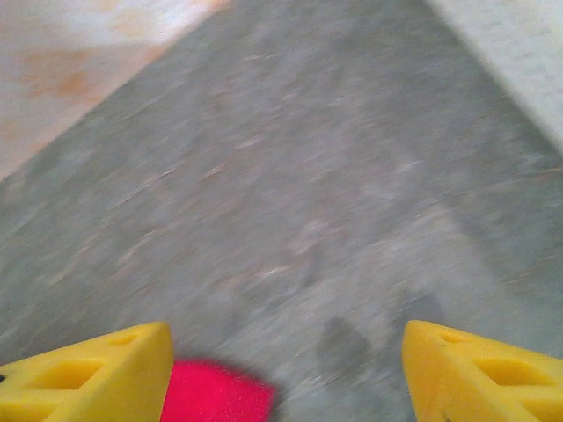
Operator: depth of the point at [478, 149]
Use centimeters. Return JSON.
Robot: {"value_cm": 19.0}
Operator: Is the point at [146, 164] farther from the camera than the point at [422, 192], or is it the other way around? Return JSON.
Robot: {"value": "point at [146, 164]"}
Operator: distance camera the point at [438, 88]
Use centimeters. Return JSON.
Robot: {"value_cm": 20.7}
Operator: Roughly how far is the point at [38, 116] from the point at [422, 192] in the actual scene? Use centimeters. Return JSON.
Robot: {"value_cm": 32.1}
